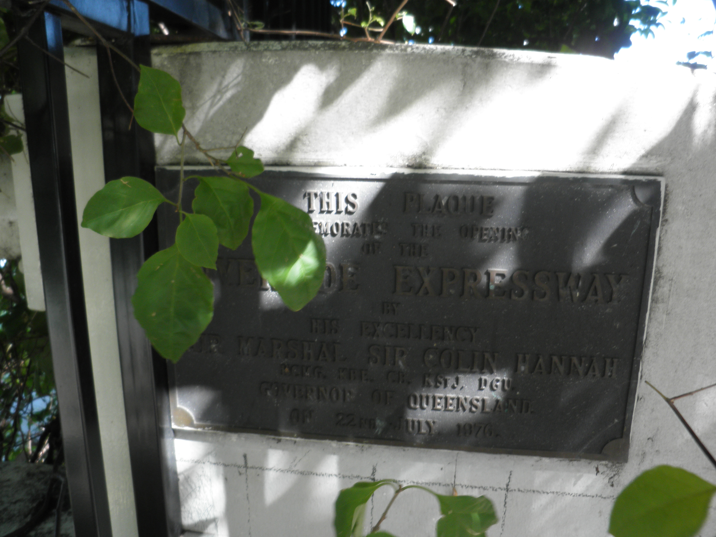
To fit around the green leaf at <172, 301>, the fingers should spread 6.3 cm.
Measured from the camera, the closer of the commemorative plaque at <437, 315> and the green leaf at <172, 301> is the green leaf.
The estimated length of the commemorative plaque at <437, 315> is 61.8 cm.
